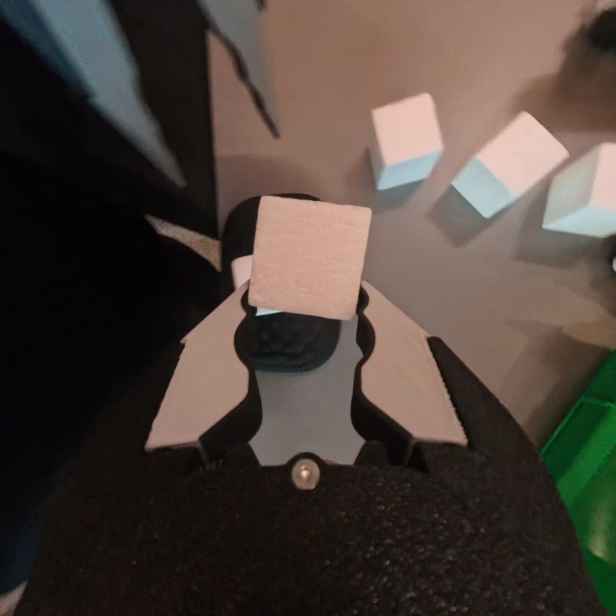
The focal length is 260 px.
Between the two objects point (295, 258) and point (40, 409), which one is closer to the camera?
point (295, 258)

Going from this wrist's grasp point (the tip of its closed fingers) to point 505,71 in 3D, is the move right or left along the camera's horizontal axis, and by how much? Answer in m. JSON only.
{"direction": "right", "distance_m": 0.191}

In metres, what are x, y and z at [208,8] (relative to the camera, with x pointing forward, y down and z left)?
(0.121, -0.140, 0.046)

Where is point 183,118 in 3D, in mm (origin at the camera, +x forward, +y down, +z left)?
(280, -205, 135)

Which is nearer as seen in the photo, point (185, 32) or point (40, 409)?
point (40, 409)

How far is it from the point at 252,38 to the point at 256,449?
33.3 centimetres

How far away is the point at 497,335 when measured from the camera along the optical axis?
0.819ft

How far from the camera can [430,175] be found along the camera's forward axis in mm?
260

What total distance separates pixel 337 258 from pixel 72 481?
0.103 meters

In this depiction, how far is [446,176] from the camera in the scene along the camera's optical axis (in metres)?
0.257

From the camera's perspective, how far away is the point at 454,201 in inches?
10.09

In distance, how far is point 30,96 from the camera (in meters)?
0.161

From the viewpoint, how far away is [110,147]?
0.208 m

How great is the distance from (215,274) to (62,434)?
18.4cm

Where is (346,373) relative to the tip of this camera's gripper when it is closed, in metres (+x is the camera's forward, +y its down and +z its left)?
(0.118, 0.083, -0.041)

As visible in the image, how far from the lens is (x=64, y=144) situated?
182mm

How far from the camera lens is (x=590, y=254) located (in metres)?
0.238

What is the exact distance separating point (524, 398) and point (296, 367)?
0.719 ft

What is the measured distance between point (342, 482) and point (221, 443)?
0.106 ft

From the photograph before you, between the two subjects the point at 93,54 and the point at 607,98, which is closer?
the point at 93,54

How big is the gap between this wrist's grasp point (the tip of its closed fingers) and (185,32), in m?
0.329

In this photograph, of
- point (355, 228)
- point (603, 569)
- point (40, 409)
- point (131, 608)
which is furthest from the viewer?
point (603, 569)

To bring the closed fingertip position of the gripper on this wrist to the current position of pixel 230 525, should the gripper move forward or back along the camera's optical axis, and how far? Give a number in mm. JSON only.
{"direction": "back", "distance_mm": 108}

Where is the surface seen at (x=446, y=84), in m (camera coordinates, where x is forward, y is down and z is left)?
(0.258, -0.223, -0.138)

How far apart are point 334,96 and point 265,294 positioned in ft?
0.899

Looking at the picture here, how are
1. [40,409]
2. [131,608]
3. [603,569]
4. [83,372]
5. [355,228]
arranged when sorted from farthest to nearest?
1. [603,569]
2. [83,372]
3. [40,409]
4. [355,228]
5. [131,608]

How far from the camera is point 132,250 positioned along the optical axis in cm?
24.0
